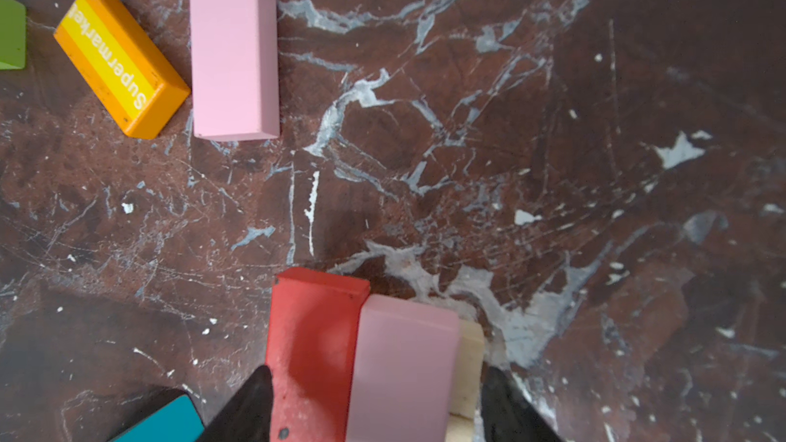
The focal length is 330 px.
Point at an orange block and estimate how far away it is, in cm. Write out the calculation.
Pixel: (134, 81)
Edges: (89, 85), (150, 38)
Span in the image = √((150 - 89)² + (85 - 38)²) = 77 px
Physical span ≈ 3.1 cm
Distance = focal length · physical span / span in the image = 330 · 3.1 / 77 = 13.3 cm
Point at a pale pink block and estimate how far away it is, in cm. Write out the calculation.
Pixel: (409, 334)
Edges: (352, 387), (449, 400)
Span in the image = √((449 - 352)² + (400 - 387)²) = 98 px
Physical span ≈ 2.9 cm
Distance = focal length · physical span / span in the image = 330 · 2.9 / 98 = 9.8 cm
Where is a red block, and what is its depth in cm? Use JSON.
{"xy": [319, 302], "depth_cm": 10.2}
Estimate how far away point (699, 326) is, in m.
0.105
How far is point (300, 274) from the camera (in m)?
0.108
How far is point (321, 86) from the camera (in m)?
0.131
